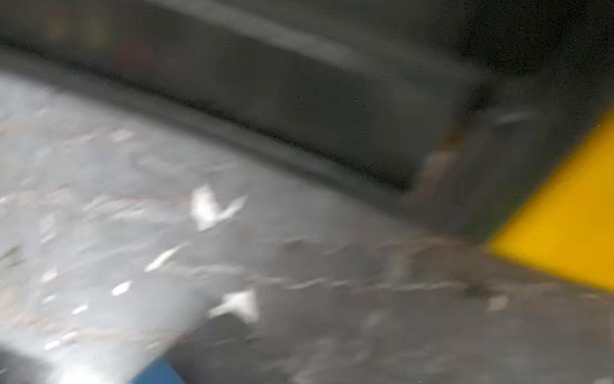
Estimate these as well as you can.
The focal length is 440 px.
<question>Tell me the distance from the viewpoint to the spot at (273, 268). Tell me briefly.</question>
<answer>The scene depth at the spot at (273, 268) is 10.8 centimeters.</answer>
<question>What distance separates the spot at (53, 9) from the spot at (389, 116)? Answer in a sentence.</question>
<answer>Between the spot at (53, 9) and the spot at (389, 116), the distance is 5.5 centimeters.</answer>
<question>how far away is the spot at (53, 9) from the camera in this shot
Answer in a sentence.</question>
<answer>Looking through the camera, the spot at (53, 9) is about 7.1 centimeters away.</answer>
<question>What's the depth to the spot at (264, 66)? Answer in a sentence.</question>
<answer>The range from the camera to the spot at (264, 66) is 6.9 centimeters.</answer>
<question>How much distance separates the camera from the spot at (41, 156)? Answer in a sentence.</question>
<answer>In camera coordinates, the spot at (41, 156) has a depth of 11.1 centimeters.</answer>
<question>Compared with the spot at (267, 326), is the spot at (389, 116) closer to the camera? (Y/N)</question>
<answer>Y</answer>
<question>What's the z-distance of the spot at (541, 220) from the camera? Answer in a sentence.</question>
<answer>By my estimate, the spot at (541, 220) is 6.9 centimeters from the camera.</answer>
